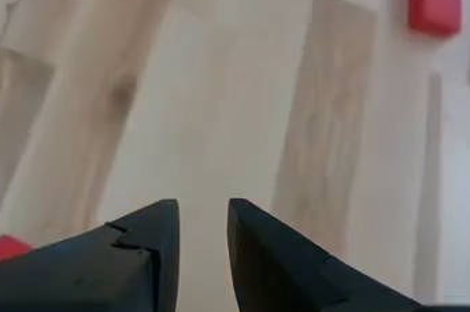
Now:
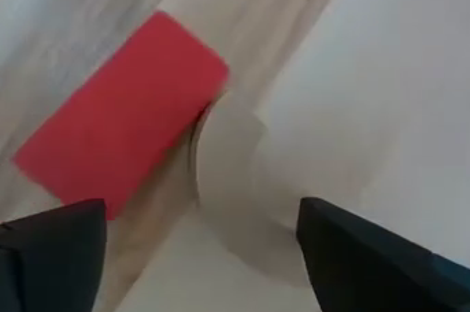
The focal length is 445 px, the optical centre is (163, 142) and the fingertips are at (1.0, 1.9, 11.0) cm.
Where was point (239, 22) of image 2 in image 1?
[48, 225]
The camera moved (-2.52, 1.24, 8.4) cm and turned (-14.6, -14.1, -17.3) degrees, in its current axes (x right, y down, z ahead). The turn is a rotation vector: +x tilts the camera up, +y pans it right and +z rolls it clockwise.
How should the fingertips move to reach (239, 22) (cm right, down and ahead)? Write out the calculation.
Match in image 1: (48, 225)
Lens distortion: small
Corrected for the turn = (48, 225) rotated by (14.6, 14.1, 17.3) degrees = (158, 91)
Shift in x = 158 - 239 = -81 px
Pixels from centre = 158 - 163 = -5 px
Depth = (focal length · move right - pixels from centre · move ahead) / shift = (445 · (-2.52) - (-5) · 8.4) / (-81) = (-1121.4 - (-42)) / (-81) = -1079.4 / (-81) = 13.3 cm
Right of the camera = (x - centre x) · depth / focal length = (239 - 163) · 13.3 / 445 = 2.3 cm
Down from the camera = (y - centre y) · depth / focal length = (22 - 142) · 13.3 / 445 = -3.6 cm
Offset = (right, down, depth) - fingertips = (2.3, -3.6, 13.3) - (1.0, 1.9, 11.0) = (1.3, -5.5, 2.3) cm
Is that point where the fingertips would close? no
